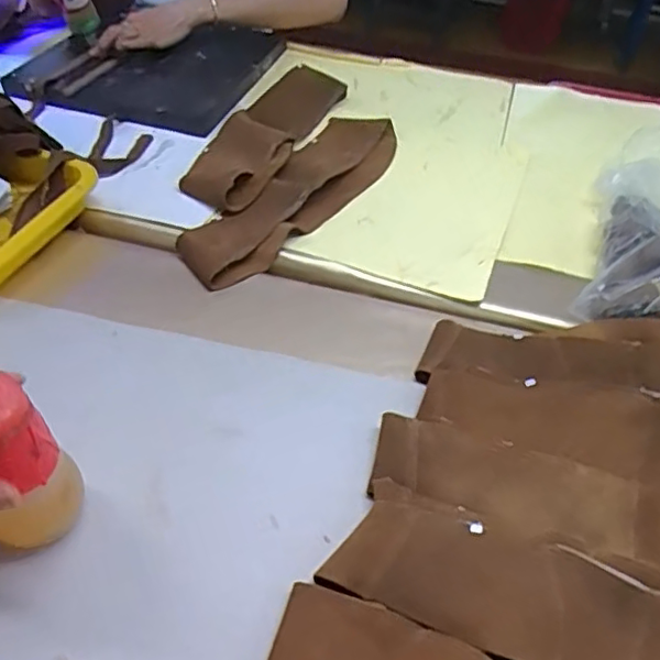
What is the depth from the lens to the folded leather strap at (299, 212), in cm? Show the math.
Edges: (193, 275), (392, 124)
Real span across the line of sight ≈ 28.8 cm
Apparent span = √((392 − 193)² + (275 − 124)²) = 250 px
Focal length ≈ 650 px
Distance = focal length × real span / apparent span = 650 × 28.8 / 250 = 74.9 cm
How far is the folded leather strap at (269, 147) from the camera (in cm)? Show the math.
Edges: (317, 71), (201, 203)
Real span across the line of sight ≈ 21.9 cm
Apparent span = √((317 − 201)² + (203 − 71)²) = 176 px
Distance = focal length × real span / apparent span = 650 × 21.9 / 176 = 80.9 cm
